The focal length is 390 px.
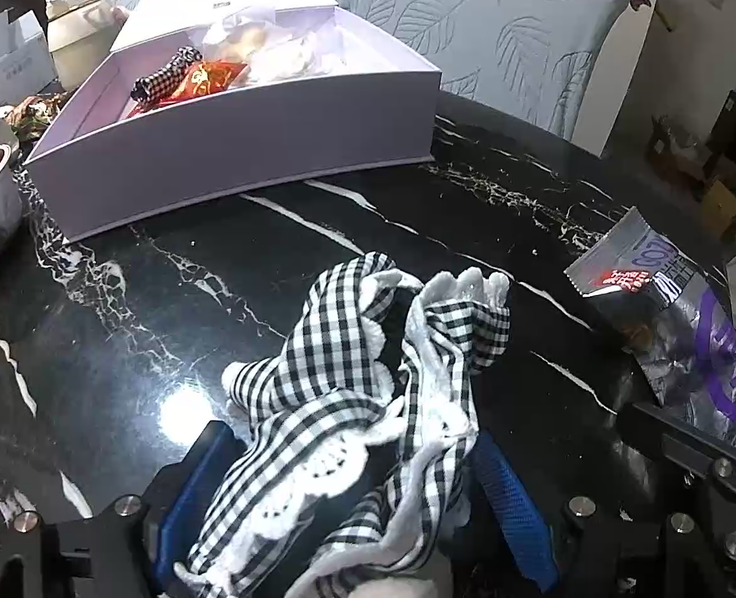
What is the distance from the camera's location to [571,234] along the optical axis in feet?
0.614

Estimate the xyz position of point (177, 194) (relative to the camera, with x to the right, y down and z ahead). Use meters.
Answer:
(-0.098, -0.056, 0.178)

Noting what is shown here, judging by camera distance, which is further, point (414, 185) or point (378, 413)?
point (414, 185)

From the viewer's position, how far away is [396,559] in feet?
0.205

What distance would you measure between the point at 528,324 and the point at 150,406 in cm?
15.1

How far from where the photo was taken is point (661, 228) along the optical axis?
0.672 ft

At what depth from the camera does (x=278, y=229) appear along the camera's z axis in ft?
0.578

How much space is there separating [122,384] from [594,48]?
0.591 m

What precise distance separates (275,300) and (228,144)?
0.274 feet

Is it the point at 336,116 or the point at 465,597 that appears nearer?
the point at 465,597

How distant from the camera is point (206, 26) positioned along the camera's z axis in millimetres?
267

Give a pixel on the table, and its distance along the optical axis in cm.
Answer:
(133, 309), 14.5 cm

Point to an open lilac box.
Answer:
(240, 139)

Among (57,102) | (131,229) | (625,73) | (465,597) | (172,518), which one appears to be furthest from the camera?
(625,73)

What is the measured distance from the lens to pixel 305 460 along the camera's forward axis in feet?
0.231

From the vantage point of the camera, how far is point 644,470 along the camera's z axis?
111 mm

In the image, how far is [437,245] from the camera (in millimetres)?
174

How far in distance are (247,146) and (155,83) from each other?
15.3 cm

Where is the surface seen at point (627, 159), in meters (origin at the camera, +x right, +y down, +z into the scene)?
(1.494, -0.826, 1.742)
